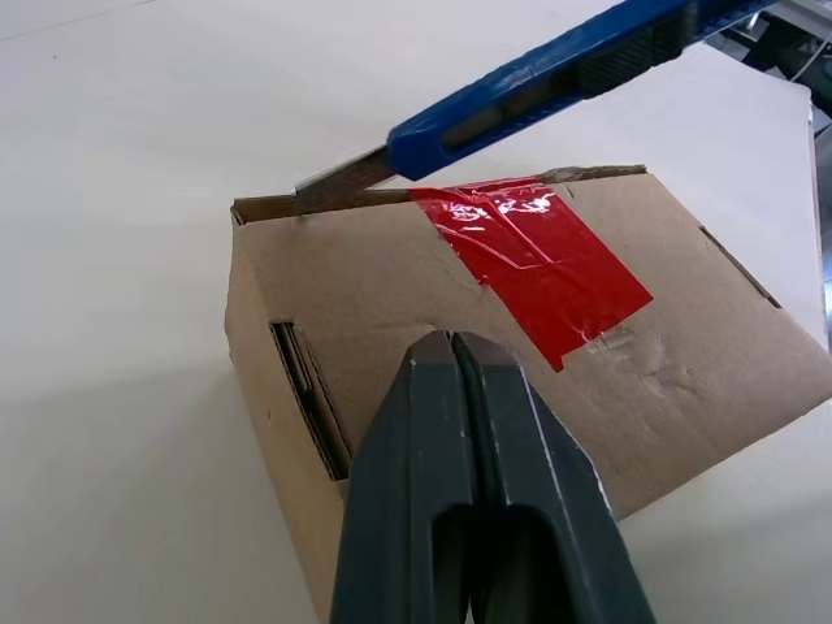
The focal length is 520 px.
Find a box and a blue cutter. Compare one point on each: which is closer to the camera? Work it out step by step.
Box: at (663, 354), depth: about 12.6 cm
Blue cutter: at (640, 35), depth: about 9.8 cm
Comparison: 9.8 < 12.6
Closer: blue cutter
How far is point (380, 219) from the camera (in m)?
0.126
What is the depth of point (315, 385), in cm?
9.4
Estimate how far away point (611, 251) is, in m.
0.145
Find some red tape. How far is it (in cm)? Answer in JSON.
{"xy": [515, 234], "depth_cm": 13.7}
